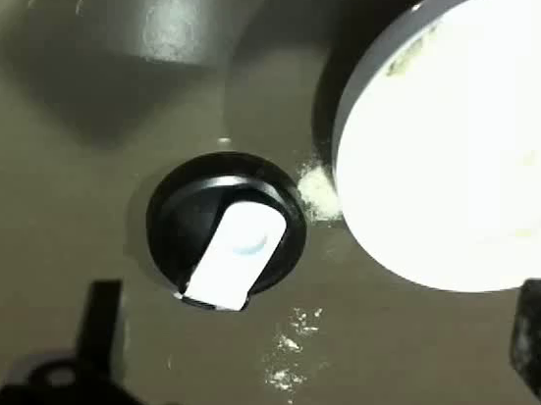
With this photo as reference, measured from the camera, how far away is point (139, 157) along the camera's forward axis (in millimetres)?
411

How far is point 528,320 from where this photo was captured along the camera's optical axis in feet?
0.532

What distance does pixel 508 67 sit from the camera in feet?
1.122

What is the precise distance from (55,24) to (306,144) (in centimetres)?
15.3

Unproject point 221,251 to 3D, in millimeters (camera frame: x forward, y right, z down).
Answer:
(399, -28, 27)

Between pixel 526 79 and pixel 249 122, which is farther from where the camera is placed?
pixel 249 122

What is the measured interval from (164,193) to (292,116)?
0.084 m

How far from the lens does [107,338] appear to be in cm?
12.8

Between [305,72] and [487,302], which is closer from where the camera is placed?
[305,72]

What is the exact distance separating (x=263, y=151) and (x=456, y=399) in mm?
269

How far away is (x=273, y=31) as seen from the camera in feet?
1.248

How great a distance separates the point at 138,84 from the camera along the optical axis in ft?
1.268

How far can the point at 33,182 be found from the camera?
0.412m

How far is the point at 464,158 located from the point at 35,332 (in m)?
0.297

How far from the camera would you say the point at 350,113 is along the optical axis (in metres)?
0.340

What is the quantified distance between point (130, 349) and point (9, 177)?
15.6 centimetres

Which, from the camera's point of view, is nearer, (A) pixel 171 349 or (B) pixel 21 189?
(B) pixel 21 189

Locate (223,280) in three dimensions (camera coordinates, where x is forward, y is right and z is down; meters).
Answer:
(0.411, -0.027, 0.045)

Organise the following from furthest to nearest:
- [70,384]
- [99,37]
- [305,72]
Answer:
1. [305,72]
2. [99,37]
3. [70,384]

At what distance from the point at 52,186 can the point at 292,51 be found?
158mm

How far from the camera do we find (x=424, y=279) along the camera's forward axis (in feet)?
1.294

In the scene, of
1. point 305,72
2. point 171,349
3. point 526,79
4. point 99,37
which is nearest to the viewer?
point 526,79

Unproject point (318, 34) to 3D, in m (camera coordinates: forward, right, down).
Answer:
(0.384, 0.024, -0.087)
